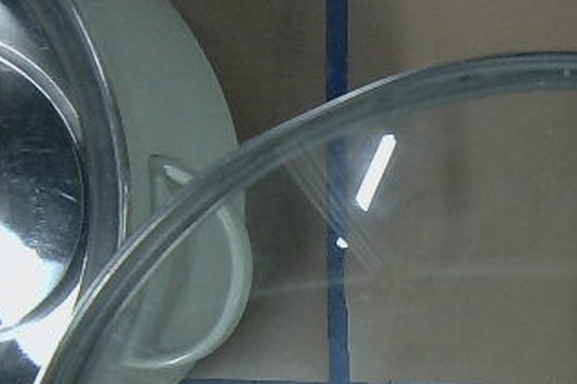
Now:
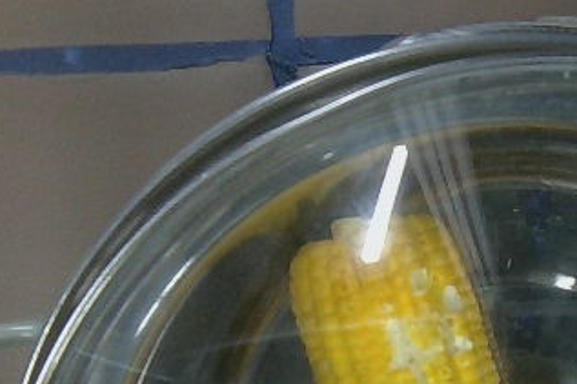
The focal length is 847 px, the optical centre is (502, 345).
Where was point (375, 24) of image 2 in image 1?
out of view
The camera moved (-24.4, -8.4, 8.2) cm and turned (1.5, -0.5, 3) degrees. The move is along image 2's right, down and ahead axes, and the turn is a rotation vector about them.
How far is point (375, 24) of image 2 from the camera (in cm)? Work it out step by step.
In image 1: out of view, so can't triangulate
Estimated depth ≈ 30.9 cm
